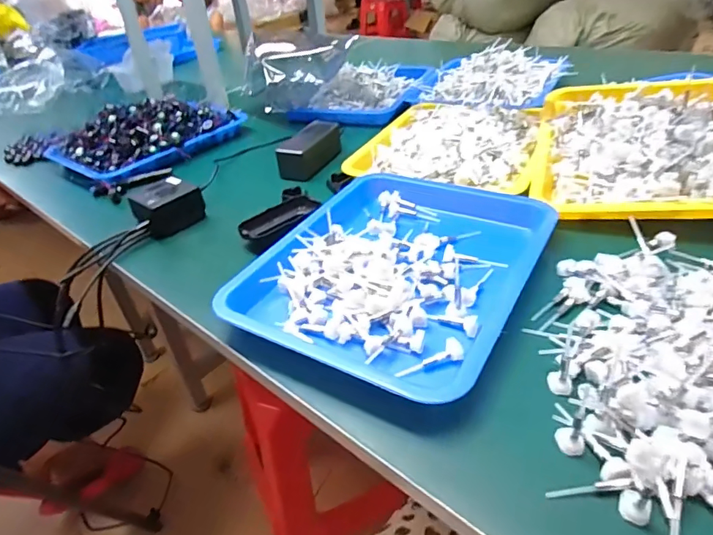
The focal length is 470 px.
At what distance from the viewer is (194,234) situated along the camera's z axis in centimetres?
67.5

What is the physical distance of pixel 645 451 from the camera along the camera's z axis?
304 millimetres

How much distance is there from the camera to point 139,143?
820mm

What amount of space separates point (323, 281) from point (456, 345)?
15.5 centimetres

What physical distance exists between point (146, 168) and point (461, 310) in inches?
25.08

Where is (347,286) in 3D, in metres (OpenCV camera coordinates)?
(-0.010, 0.019, 0.470)

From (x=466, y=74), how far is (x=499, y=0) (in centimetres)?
142.7

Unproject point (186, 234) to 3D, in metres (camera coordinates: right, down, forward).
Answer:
(-0.248, -0.048, 0.669)

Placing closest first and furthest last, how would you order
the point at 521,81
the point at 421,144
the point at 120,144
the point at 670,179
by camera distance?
the point at 670,179 → the point at 421,144 → the point at 120,144 → the point at 521,81

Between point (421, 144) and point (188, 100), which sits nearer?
point (421, 144)

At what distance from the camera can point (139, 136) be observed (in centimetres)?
83.0

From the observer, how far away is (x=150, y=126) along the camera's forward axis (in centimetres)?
86.0

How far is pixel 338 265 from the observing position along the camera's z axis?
0.497 metres

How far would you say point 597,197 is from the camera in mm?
572

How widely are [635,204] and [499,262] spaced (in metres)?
0.167

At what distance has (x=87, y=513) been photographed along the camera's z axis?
104.0 cm

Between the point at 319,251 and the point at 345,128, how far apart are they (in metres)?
0.451

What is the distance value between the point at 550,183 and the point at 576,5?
5.992 feet

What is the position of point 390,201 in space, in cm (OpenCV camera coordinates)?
(4.4, -8.7, 62.4)

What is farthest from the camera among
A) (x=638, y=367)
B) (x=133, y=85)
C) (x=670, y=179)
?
(x=133, y=85)

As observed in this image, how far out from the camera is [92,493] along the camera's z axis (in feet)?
3.581

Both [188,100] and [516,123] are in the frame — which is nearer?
[516,123]
